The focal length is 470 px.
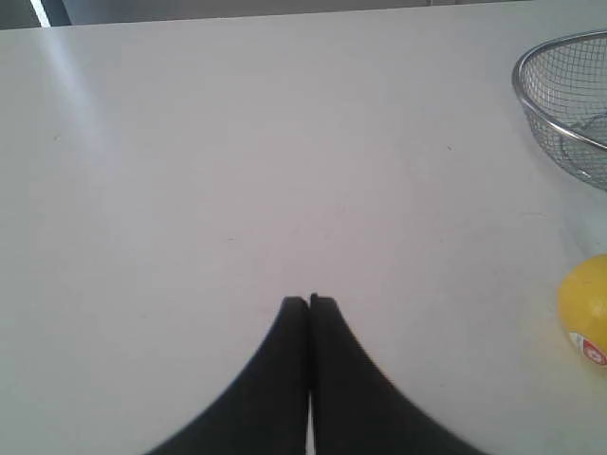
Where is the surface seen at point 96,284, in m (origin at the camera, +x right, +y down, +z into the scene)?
(-0.132, 0.051, 0.303)

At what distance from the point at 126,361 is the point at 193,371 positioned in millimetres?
39

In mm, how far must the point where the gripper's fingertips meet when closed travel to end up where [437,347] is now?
164

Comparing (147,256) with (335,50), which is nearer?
(147,256)

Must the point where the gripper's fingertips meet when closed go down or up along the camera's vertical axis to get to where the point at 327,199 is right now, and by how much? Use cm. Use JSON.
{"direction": "up", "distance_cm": 3.7}

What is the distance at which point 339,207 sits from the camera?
35.5cm

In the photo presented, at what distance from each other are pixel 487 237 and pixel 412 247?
2.12 inches

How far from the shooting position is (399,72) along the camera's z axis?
526mm

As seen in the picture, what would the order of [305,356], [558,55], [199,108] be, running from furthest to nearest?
[199,108]
[558,55]
[305,356]

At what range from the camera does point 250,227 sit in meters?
0.341

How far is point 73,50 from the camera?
0.637m

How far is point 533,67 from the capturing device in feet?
1.268

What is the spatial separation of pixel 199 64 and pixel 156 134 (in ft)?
0.549

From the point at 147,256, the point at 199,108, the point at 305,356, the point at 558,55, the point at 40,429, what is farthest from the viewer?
the point at 199,108

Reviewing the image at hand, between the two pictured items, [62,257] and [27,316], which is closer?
[27,316]

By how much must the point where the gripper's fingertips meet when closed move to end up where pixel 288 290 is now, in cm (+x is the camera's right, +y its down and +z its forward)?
(-1.0, 2.1, 17.3)

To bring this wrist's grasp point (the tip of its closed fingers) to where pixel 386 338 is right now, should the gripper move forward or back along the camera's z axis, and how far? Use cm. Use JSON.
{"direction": "forward", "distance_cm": 14.4}

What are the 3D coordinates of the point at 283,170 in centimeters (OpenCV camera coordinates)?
(-1.6, -3.1, 39.5)

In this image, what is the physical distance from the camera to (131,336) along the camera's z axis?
0.271m

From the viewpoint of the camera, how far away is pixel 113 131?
1.501 ft

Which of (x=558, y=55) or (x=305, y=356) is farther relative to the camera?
(x=558, y=55)

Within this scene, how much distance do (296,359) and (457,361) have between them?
194mm

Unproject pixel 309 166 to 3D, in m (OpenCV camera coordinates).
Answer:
(0.006, -0.034, 0.398)

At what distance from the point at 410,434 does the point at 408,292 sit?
233 mm

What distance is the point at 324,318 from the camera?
103mm

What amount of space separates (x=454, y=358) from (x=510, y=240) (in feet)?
0.354

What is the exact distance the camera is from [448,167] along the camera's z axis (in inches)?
15.29
